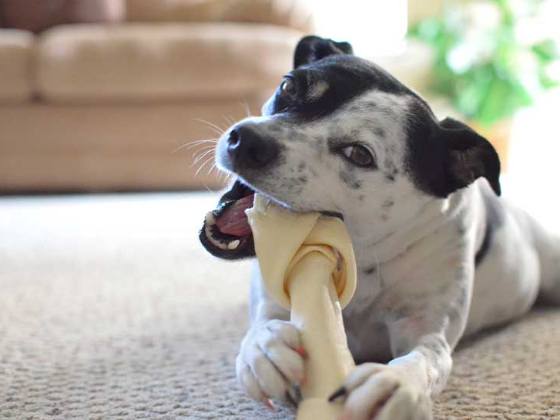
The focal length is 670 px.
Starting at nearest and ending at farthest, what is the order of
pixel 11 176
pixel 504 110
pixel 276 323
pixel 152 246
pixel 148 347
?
pixel 276 323, pixel 148 347, pixel 152 246, pixel 11 176, pixel 504 110

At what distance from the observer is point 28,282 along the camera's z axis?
1.88 metres

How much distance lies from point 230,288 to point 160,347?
1.78 feet

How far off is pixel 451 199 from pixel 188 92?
2.39m

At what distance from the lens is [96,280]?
1922mm

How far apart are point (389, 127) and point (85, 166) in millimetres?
2716

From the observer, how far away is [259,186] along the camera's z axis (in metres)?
1.07

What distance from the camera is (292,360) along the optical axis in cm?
88

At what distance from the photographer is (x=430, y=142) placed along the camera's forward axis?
1.21 m

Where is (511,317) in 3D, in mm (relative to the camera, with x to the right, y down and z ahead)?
(555, 256, 1608)

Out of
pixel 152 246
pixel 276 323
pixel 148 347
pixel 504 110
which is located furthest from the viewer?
pixel 504 110

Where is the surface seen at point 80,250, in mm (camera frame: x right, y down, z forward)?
(-687, 141, 2317)

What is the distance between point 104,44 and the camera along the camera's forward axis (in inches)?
135

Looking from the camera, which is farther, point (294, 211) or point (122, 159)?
point (122, 159)

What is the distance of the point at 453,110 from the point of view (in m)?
4.76

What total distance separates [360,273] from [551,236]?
80 centimetres

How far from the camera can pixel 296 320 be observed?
3.09 feet

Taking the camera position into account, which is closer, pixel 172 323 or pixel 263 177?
pixel 263 177

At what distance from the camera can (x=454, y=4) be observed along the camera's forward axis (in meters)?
5.29

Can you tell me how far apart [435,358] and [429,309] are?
15cm

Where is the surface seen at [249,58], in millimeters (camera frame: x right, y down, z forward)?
(-158, -775, 3450)
